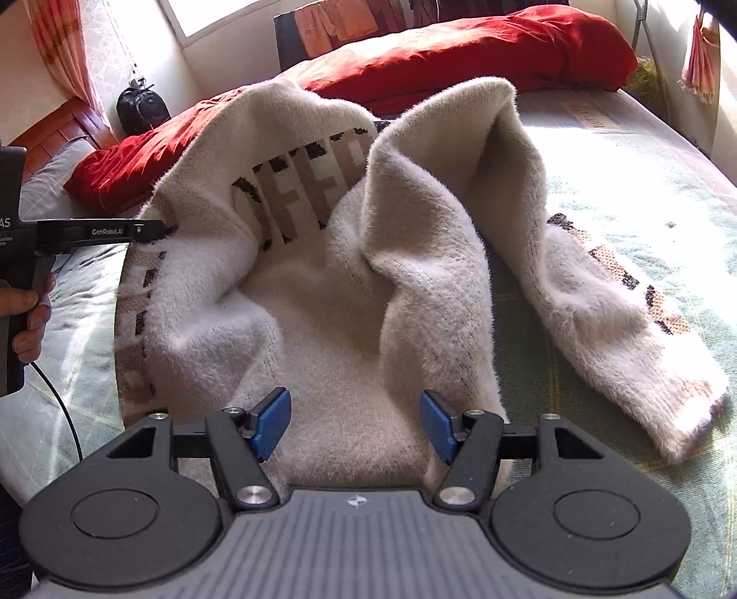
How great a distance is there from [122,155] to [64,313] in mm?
793

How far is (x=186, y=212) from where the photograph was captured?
0.286m

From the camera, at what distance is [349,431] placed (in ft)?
0.704

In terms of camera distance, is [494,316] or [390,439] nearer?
[390,439]

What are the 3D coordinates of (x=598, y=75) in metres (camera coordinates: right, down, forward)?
(0.527, -0.527, 0.465)

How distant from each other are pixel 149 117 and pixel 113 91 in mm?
335

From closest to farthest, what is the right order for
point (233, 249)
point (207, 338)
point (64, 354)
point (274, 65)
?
point (207, 338) < point (233, 249) < point (64, 354) < point (274, 65)

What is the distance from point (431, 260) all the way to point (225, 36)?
2.616 metres

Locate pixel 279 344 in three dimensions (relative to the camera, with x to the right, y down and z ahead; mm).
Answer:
(-62, 22, 268)

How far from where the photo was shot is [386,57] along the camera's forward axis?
57.0 centimetres

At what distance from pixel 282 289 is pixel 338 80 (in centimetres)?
54.4

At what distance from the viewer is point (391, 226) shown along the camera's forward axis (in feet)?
0.735

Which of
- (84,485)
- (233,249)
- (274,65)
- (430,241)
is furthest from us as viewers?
(274,65)

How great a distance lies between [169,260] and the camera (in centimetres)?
25.9

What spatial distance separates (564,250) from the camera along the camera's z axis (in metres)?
0.245

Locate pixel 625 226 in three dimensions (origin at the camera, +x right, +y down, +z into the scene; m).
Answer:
(0.278, -0.094, 0.266)

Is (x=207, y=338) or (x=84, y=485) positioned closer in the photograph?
(x=84, y=485)

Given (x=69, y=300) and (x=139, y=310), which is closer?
(x=139, y=310)

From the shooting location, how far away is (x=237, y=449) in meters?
0.072

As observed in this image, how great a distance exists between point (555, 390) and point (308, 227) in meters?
0.290

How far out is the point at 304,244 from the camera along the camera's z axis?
354 mm

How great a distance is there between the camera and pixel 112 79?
1.215 m

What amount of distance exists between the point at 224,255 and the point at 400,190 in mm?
172
